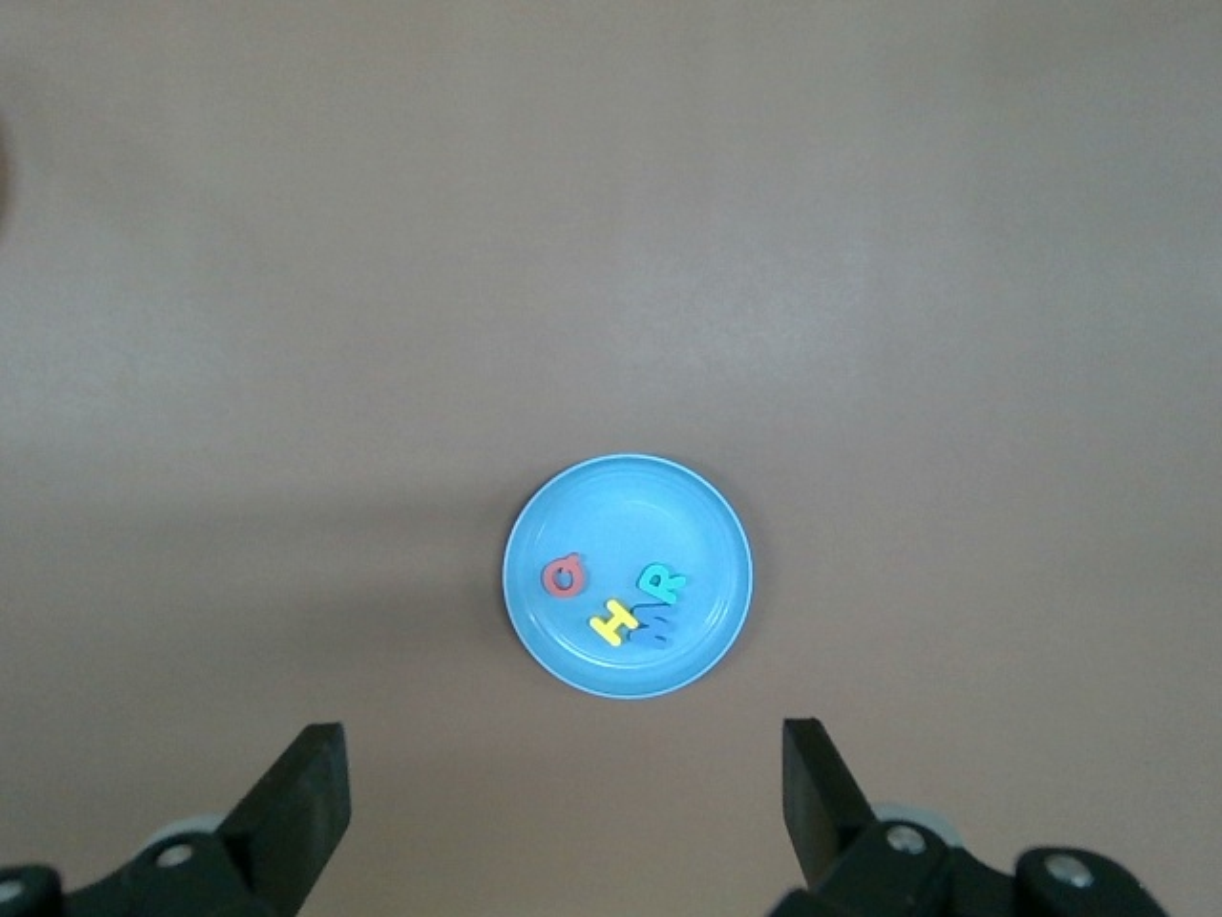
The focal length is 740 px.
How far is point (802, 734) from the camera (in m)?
0.139
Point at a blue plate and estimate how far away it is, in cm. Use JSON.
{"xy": [625, 554], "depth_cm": 60.2}
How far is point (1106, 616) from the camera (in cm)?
60.6
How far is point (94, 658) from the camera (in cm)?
61.9
